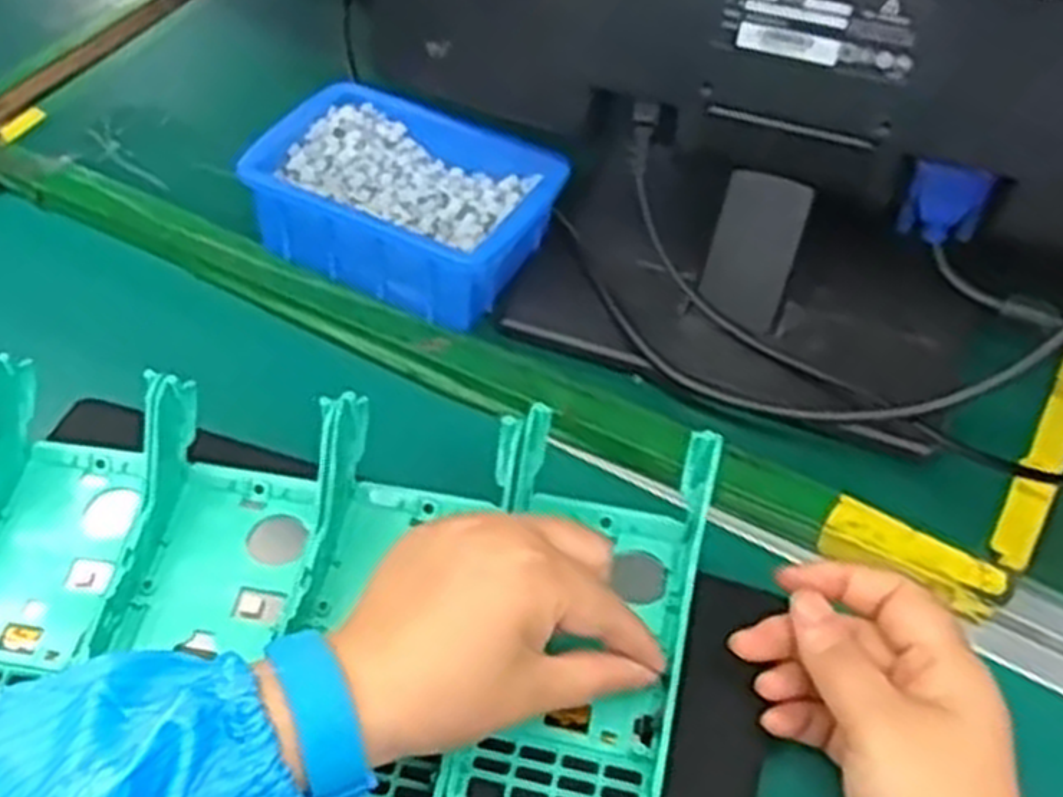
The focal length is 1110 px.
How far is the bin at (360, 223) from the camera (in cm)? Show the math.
Opposite edges: (253, 143), (532, 255)
Real span ≈ 15.7 cm
Span in the image = sqrt((532 - 253)^2 + (255 - 143)^2) = 301 px
Depth = focal length * real span / span in the image = 1110 * 15.7 / 301 = 57.9 cm
